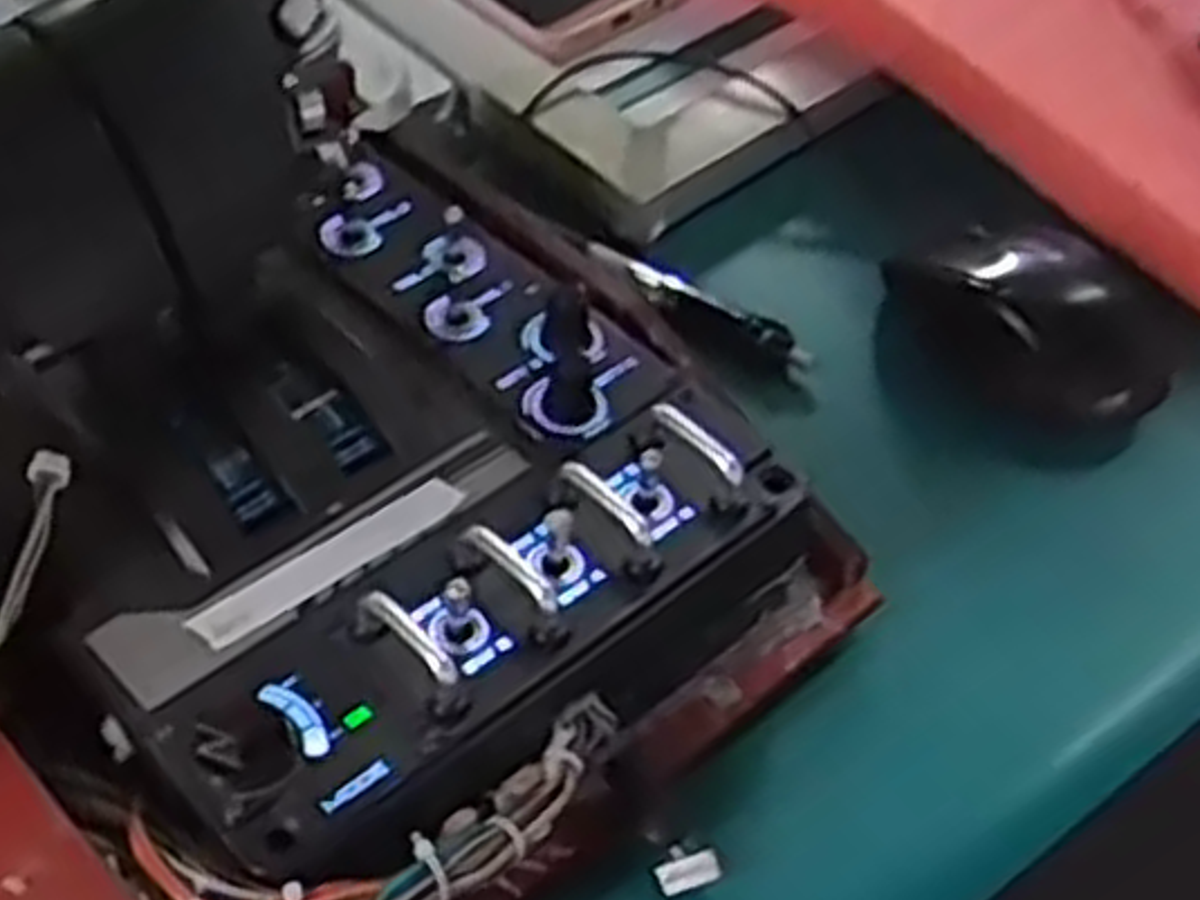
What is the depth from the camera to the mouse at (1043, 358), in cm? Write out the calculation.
Edges: (902, 336), (1162, 336)
Physical span across the view: about 8.7 cm
Span in pixels = 1162 - 902 = 260 px
Focal length: about 1500 px
Distance from the camera = focal length * physical span / span in pixels = 1500 * 8.7 / 260 = 50.2 cm
